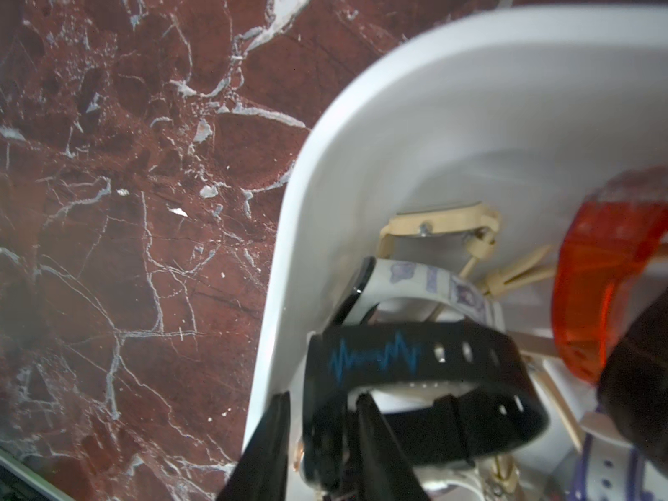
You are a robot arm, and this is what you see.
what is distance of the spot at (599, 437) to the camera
103 millimetres
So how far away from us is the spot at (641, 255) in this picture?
78 millimetres
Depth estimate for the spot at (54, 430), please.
272 millimetres
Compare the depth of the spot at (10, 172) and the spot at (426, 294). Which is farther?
The spot at (10, 172)
